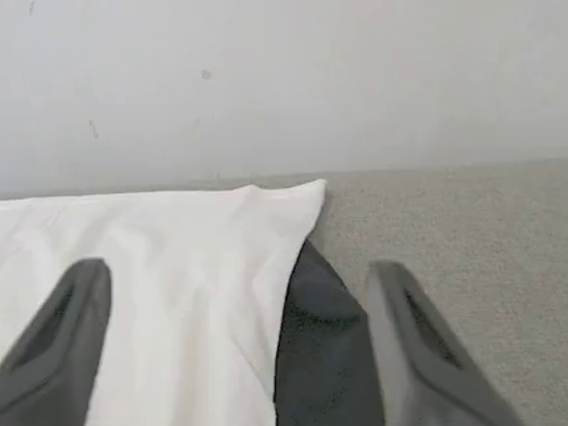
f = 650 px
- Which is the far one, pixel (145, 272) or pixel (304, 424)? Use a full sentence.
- When pixel (145, 272) and pixel (304, 424) are compared by camera distance, the farther is pixel (145, 272).
